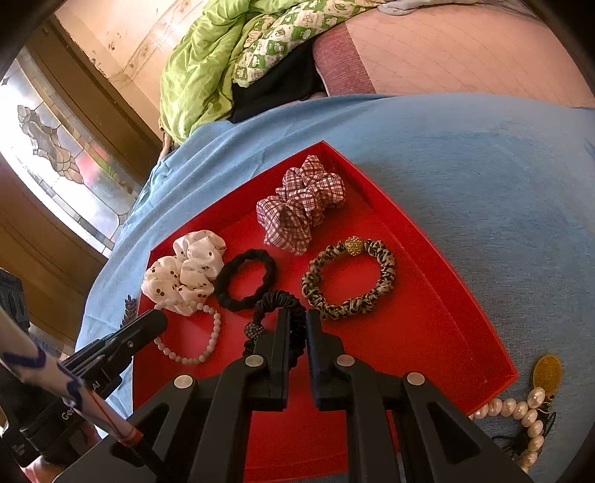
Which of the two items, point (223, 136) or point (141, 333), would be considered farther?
point (223, 136)

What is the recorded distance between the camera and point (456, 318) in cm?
9.6

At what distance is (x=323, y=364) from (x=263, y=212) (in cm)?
12.9

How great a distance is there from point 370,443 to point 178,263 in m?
0.21

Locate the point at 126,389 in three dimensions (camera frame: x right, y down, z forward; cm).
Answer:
(-19.3, 15.5, 17.7)

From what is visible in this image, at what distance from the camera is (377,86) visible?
1.026 feet

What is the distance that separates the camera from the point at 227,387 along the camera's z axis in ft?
0.21

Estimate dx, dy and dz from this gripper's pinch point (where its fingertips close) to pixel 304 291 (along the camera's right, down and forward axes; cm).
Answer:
(0.6, -1.4, 1.7)

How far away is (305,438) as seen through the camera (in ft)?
0.33

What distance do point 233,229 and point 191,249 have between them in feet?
0.18

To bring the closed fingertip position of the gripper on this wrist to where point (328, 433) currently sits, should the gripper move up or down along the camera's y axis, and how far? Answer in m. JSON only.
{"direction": "down", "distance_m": 0.061}

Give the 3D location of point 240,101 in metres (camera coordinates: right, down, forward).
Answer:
(-0.130, -0.383, 0.460)

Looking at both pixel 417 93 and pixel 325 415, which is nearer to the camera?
pixel 325 415

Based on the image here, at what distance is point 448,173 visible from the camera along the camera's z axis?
157mm

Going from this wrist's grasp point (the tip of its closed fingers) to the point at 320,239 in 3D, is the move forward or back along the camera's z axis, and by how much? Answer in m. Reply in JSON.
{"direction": "forward", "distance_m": 0.046}

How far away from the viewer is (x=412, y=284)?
0.409 feet

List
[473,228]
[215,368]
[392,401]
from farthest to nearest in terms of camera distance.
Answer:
[215,368]
[473,228]
[392,401]

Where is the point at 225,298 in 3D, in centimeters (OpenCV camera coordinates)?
(-5.4, 3.3, 17.4)

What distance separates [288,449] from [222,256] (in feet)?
0.57

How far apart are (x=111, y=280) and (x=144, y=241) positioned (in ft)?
0.41

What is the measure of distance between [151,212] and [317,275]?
0.39 metres

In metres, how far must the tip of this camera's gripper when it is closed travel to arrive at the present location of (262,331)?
0.03

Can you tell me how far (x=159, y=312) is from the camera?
14.8cm

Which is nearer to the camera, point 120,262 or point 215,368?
point 215,368

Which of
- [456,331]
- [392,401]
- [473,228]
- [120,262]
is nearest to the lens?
[392,401]

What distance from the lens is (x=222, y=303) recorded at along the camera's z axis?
174 mm

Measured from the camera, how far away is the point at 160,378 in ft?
0.53
